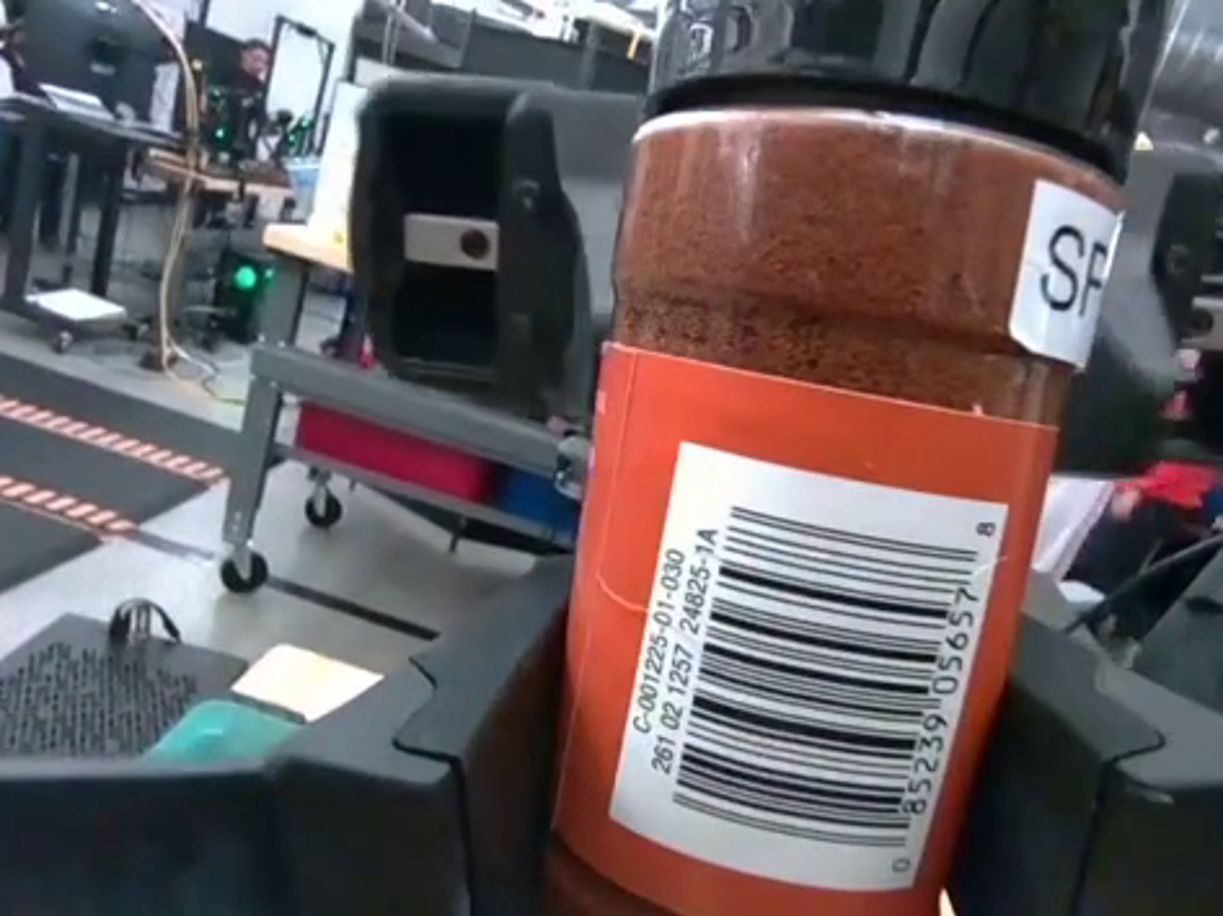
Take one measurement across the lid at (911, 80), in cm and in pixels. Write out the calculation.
Physical span ≈ 4.3 cm
Edge pixels: (652, 80), (1151, 80)
Apparent span = 1151 − 652 = 499 px
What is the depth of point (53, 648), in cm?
101.2
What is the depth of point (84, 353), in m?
3.672
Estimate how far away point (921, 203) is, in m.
0.062
